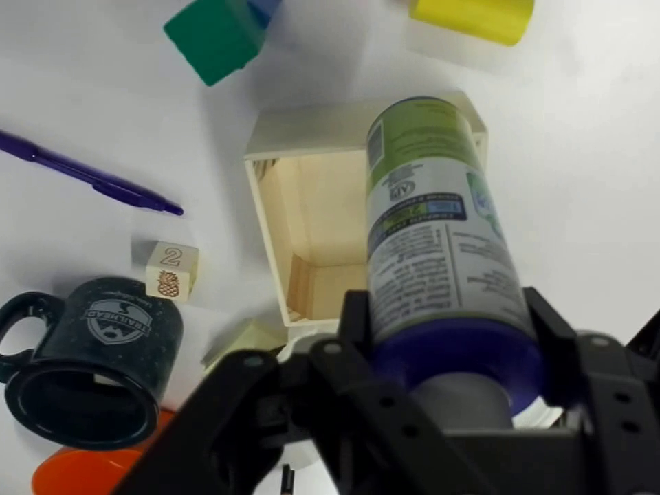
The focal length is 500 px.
**Work out how far the spot at pixel <5, 408> is from the camera's viewpoint. Measure in centimetres. Reply in plain English.**
About 52.4 centimetres from the camera.

**does the camera sit more than 60 centimetres from the spot at pixel <568, 260>**
No.

**How far off is the spot at pixel <568, 260> from the spot at pixel <427, 470>, in centimetres? Reply in plain English.**
About 35.5 centimetres, straight-line.

**For the spot at pixel <549, 221> and the spot at pixel <427, 470>, how much farther from the camera is the first, in centimetres? Reply in plain English.**
The spot at pixel <549, 221> is 28.8 centimetres farther back.

**Based on this photo, what's the distance between the spot at pixel <619, 314> and the spot at pixel <557, 448>, in centimetres? Reply in plain English.**
roughly 38.6 centimetres

**the depth at the spot at pixel <557, 448>, in centimetres? Reply in plain English.**
Approximately 9.0 centimetres.

**How far does the camera sit from the spot at pixel <619, 314>, in centimetres? Reply in plain English.**
Around 41.7 centimetres.

